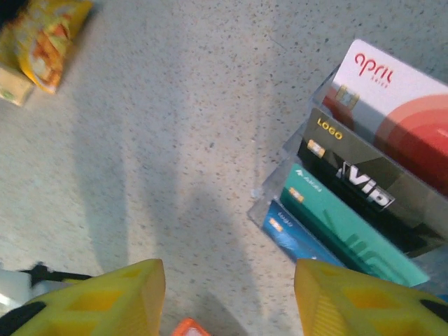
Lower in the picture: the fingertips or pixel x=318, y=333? Pixel x=318, y=333 is lower in the picture.
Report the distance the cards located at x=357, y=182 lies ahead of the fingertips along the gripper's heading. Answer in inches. Roughly 2in ahead of the tips.
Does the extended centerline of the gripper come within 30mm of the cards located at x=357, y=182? No
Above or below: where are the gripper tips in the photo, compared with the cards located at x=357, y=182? In the photo, the gripper tips are below the cards located at x=357, y=182.
